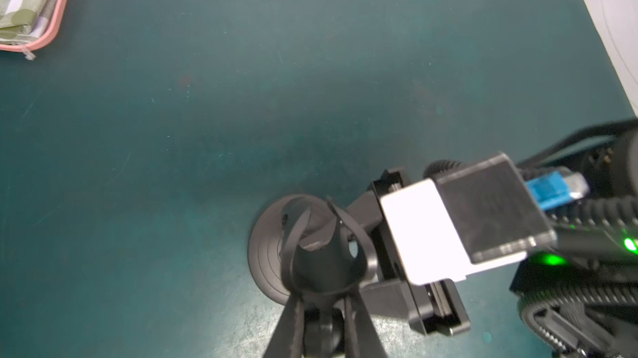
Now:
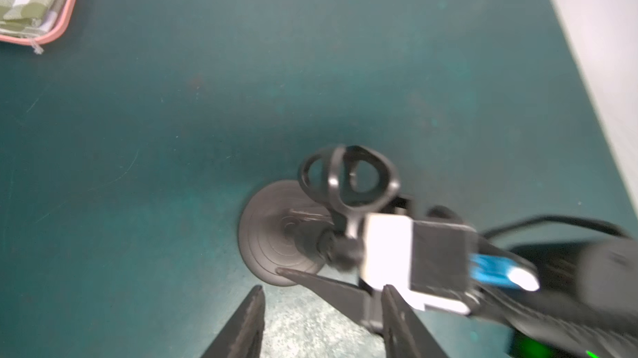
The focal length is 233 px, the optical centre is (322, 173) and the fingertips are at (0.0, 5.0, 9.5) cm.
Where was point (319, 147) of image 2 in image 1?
[315, 141]
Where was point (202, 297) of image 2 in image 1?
[205, 305]
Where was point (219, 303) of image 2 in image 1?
[223, 310]
